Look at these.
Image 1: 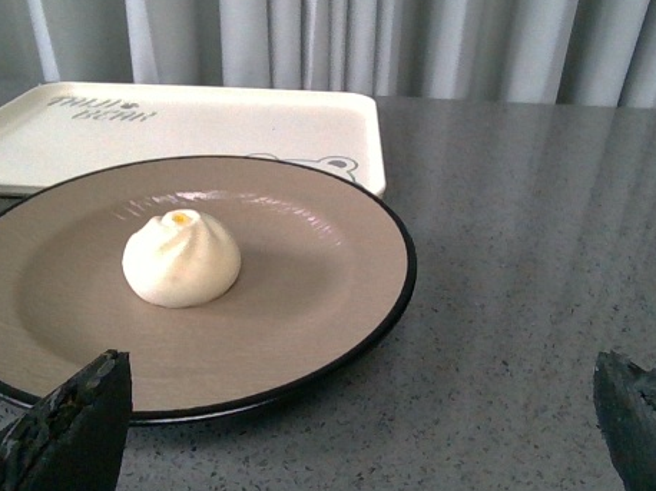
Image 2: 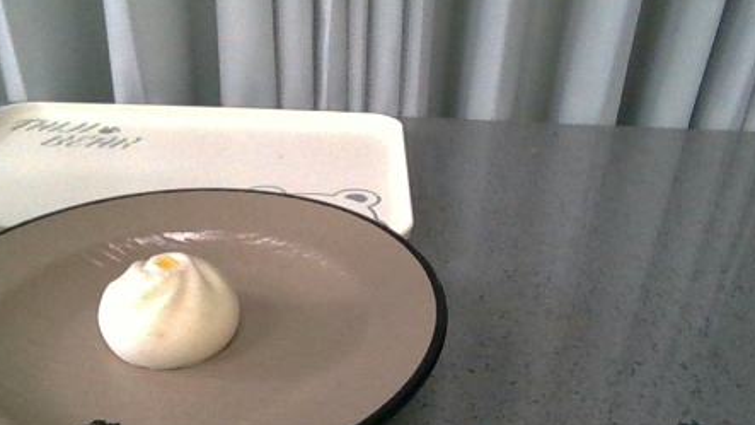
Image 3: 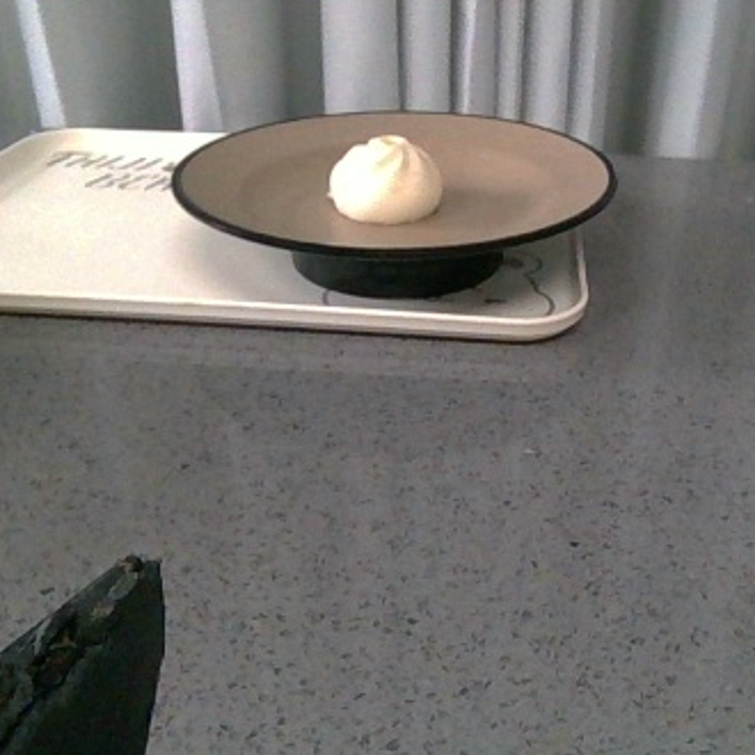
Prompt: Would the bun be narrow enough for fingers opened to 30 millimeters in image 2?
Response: nope

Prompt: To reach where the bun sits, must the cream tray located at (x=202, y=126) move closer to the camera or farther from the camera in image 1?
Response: closer

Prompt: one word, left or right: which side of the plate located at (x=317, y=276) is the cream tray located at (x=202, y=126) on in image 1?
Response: left

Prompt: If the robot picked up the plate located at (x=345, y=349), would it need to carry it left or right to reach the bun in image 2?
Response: left

